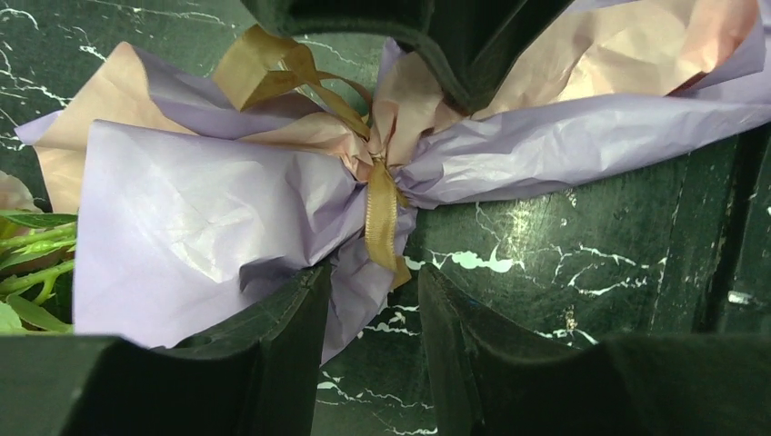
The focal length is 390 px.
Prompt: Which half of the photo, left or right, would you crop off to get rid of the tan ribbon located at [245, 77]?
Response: left

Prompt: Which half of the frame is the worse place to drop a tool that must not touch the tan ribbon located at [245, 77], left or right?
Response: left

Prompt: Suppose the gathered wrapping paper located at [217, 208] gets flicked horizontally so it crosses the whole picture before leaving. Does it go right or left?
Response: right

